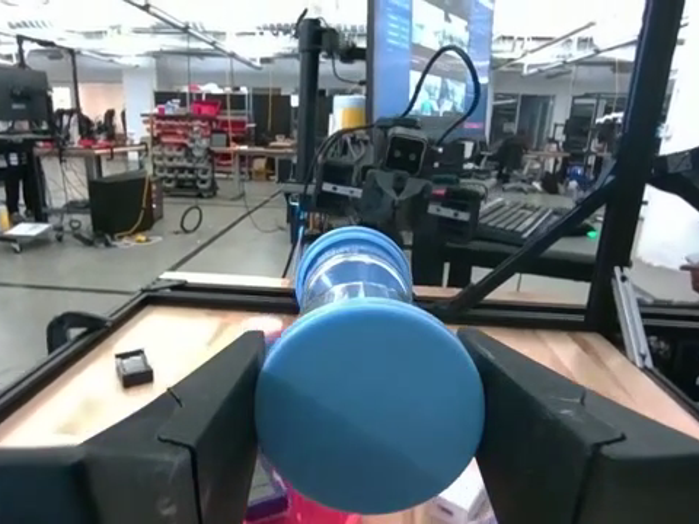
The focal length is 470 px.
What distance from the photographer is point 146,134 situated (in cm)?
512.1

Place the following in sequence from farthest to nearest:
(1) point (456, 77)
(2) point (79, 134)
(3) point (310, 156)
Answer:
(2) point (79, 134) > (1) point (456, 77) > (3) point (310, 156)

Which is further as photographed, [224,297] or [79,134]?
[79,134]

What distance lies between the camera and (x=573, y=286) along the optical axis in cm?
100.8

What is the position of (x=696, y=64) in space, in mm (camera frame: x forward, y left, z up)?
(3540, -2495, 1422)

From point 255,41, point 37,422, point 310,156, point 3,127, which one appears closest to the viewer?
point 37,422

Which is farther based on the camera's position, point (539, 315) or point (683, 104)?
point (683, 104)

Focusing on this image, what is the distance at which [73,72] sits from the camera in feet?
15.77

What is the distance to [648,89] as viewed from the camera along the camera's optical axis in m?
0.65

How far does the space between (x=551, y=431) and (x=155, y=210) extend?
5.01 m

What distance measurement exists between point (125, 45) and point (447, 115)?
4.88m

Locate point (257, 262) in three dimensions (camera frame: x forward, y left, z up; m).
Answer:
(3.748, 0.747, -0.006)

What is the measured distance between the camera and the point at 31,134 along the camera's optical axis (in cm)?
356.3

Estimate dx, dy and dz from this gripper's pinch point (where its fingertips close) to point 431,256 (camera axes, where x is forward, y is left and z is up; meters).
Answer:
(0.954, -0.177, 0.031)

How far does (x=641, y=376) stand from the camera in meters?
0.62

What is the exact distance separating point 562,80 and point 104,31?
15.581 ft

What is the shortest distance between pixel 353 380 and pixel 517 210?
1.23m

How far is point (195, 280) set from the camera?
0.85 m

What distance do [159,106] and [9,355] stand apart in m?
3.65

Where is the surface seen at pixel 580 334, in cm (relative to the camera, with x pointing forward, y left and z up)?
(73.6, -35.0, -11.0)

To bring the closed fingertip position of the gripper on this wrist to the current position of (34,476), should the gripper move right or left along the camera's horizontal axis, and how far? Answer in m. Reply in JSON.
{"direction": "left", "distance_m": 0.026}

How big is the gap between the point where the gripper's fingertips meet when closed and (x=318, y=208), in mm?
458

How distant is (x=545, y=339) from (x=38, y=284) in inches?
132.45

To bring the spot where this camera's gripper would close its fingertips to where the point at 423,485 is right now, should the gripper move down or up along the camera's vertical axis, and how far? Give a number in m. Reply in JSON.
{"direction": "down", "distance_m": 0.020}

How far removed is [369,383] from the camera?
8.2 cm

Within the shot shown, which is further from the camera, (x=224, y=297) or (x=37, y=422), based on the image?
(x=224, y=297)

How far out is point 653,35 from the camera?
0.64 meters
